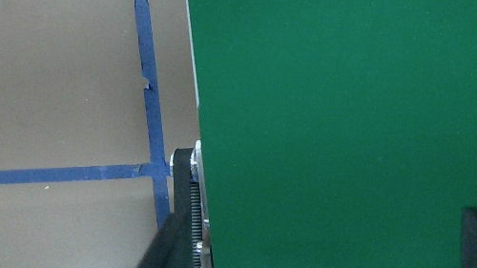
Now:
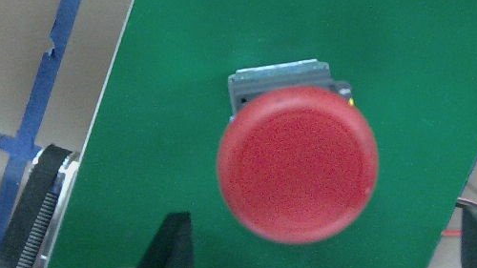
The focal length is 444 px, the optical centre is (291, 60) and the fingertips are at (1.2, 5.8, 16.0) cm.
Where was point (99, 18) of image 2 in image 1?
[172, 46]
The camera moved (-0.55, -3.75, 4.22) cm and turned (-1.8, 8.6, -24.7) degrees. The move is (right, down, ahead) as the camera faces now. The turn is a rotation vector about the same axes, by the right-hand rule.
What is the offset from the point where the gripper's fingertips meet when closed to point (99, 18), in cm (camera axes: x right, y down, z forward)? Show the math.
In image 1: (172, 46)
Lens distortion: small
Without the rotation = (172, 46) rotated by (1.8, -8.6, 24.7) degrees = (120, -34)
Parallax in y = -34 - 18 = -52 px
Pixels from centre = -34 - 60 = -94 px
Depth = (focal length * move down - pixels from centre * move ahead) / parallax = (444 * (-3.75) - (-94) * 4.22) / (-52) = (-1665 - (-396.68)) / (-52) = -1268.32 / (-52) = 24.4 cm
Right of the camera = (x - centre x) * depth / focal length = (99 - 291) * 24.4 / 444 = -10.6 cm
Down from the camera = (y - centre y) * depth / focal length = (18 - 60) * 24.4 / 444 = -2.3 cm
Offset = (right, down, depth) - fingertips = (-10.6, -2.3, 24.4) - (1.2, 5.8, 16.0) = (-11.8, -8.1, 8.4) cm
Between the fingers? no
